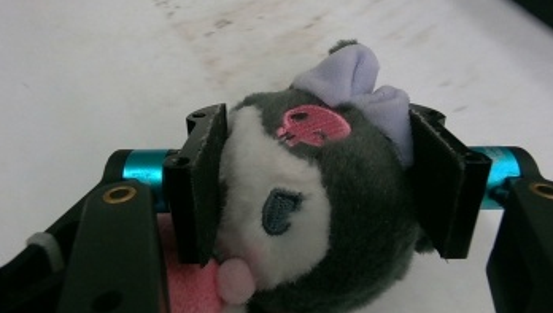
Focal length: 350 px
**Question:** Which of the point at (16, 24) and the plush toy at (321, 197) is the camera farther from?
**Answer:** The point at (16, 24).

**Question:** Can you tell me whether the point at (372, 310) or the point at (407, 178) is closer to the camera?
**Answer:** The point at (407, 178).

**Question:** Give me the depth of the point at (447, 56). (in m) No need to be exact.
**Answer:** 0.17 metres.

**Question:** Give me the depth of the point at (307, 289). (in m) No need to be exact.
**Answer:** 0.08 metres.

**Question:** Say the depth of the point at (506, 272). (in m) No need to be exact.
**Answer:** 0.07 metres.

**Question:** Give me the depth of the point at (251, 205). (in m) No need to be exact.
**Answer:** 0.08 metres.

